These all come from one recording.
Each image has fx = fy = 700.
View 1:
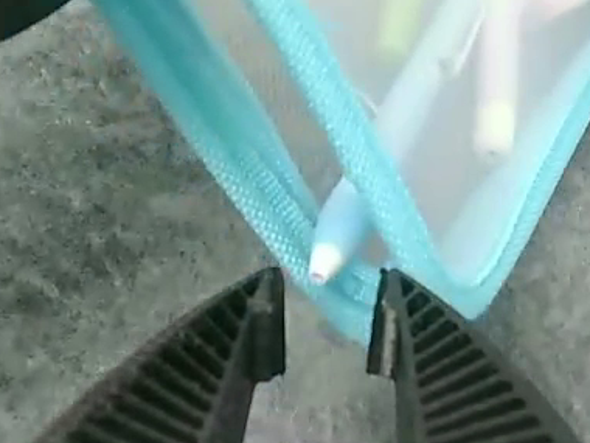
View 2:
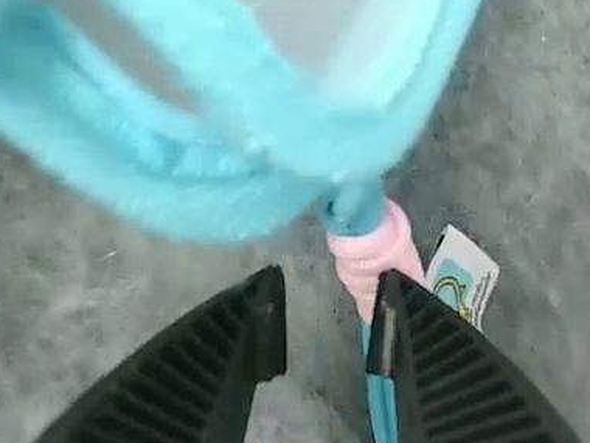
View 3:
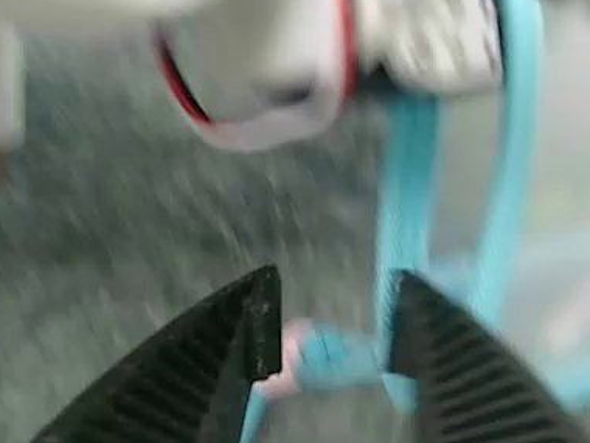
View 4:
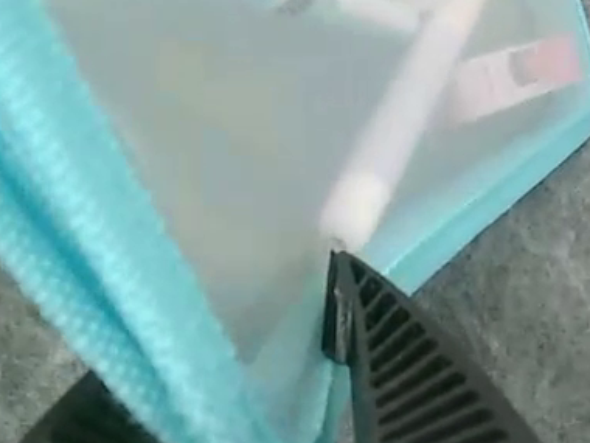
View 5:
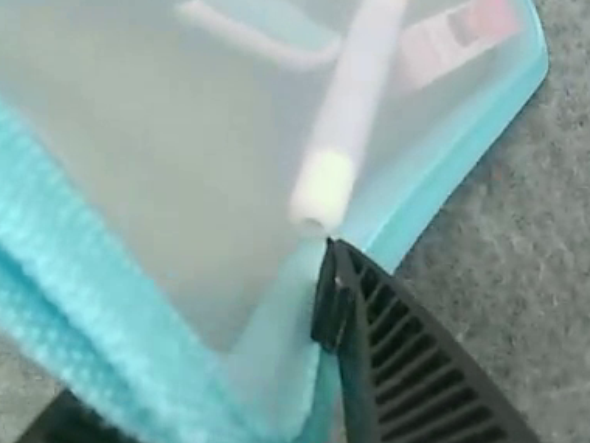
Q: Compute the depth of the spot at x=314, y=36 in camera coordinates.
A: 6.9 in.
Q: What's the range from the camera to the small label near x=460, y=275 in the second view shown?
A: 7.2 in.
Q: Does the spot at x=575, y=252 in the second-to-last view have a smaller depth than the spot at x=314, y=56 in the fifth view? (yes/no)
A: No.
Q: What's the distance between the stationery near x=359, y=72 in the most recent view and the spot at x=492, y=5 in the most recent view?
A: 2.0 in.
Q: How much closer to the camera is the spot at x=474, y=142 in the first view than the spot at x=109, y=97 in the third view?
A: 1.4 in.
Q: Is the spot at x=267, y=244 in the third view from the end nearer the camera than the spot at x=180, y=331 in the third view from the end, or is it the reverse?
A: The spot at x=180, y=331 in the third view from the end.
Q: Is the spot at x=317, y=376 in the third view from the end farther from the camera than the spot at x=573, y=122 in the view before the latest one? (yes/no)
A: Yes.
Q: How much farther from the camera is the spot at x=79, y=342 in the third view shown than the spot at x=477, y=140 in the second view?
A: 2.2 in.
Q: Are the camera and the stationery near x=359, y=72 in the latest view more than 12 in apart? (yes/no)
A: No.
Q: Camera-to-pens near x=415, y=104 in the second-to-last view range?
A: 7.1 in.
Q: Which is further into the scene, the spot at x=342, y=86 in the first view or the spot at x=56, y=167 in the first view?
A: The spot at x=56, y=167 in the first view.
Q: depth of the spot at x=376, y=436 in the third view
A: 10.4 in.
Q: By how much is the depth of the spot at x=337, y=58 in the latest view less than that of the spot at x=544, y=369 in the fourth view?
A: 1.2 in.
